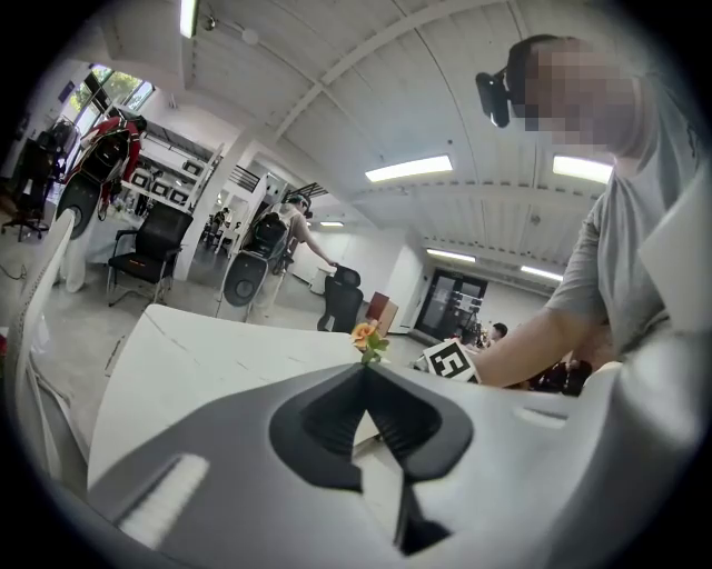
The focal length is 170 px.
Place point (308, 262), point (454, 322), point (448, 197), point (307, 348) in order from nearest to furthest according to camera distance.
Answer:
point (307, 348) → point (448, 197) → point (454, 322) → point (308, 262)

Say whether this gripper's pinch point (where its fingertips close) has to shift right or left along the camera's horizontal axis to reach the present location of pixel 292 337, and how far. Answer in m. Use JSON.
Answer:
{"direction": "left", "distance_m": 0.204}

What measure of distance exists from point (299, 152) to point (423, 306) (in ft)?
17.478

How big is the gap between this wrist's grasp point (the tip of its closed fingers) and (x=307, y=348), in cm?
39.9

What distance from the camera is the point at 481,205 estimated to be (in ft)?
7.123

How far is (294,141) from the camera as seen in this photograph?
93.28 inches

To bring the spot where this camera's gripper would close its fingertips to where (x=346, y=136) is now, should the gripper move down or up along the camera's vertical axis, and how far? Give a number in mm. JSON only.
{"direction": "up", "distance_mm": 2177}

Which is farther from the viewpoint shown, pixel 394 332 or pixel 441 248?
pixel 394 332

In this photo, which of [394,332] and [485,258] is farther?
[394,332]

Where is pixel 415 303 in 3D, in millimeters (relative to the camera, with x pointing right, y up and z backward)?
(1826, -672, -5052)

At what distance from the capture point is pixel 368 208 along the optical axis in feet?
13.078

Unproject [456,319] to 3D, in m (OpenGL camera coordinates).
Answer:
(3.035, -1.131, -4.619)

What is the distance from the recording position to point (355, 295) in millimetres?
1558

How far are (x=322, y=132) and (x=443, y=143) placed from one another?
1.753 metres

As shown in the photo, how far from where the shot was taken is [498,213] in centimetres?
211.9

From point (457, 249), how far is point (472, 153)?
2629 millimetres

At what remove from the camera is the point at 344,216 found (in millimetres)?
4710

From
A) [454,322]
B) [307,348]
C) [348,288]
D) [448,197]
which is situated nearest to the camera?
[307,348]

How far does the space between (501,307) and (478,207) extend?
3.431 metres

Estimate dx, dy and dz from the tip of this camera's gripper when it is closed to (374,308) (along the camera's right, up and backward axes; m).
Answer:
(0.406, -0.564, -3.833)

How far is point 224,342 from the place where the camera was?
0.286 m

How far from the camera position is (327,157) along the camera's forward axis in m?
2.597

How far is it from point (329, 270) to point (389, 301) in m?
2.132

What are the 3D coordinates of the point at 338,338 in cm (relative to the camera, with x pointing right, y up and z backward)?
(-7.2, -22.4, -64.8)

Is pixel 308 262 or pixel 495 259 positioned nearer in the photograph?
pixel 495 259

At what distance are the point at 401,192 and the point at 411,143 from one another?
0.772 m

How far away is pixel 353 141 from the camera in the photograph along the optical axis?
205.0cm
